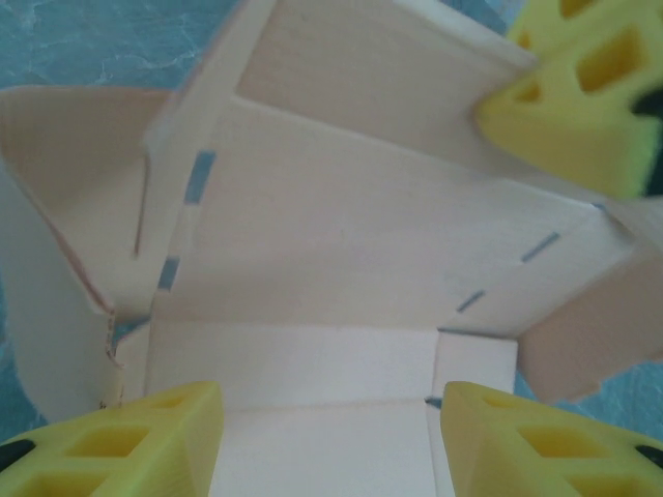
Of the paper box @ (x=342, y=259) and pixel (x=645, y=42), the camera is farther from the paper box @ (x=342, y=259).
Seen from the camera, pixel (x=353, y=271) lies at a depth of 16 centimeters.
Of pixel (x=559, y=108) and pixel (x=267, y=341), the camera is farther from pixel (x=267, y=341).
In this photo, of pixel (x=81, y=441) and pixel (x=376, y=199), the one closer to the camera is pixel (x=81, y=441).
